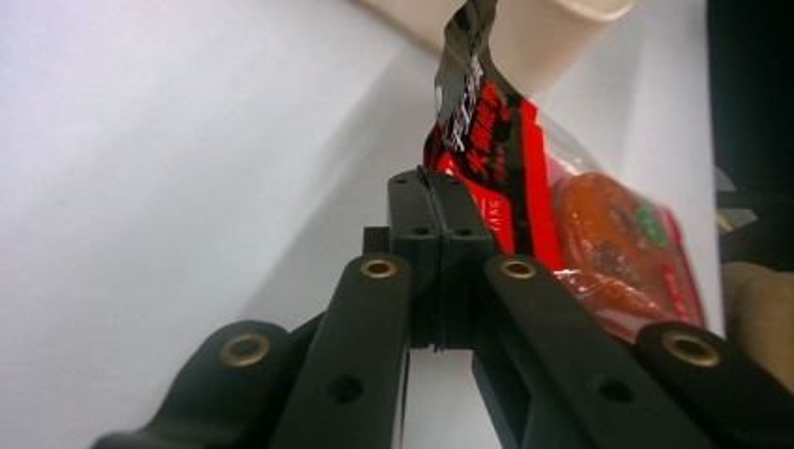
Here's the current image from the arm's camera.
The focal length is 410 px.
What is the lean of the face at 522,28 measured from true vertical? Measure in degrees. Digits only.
8
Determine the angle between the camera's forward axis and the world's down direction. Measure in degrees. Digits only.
35
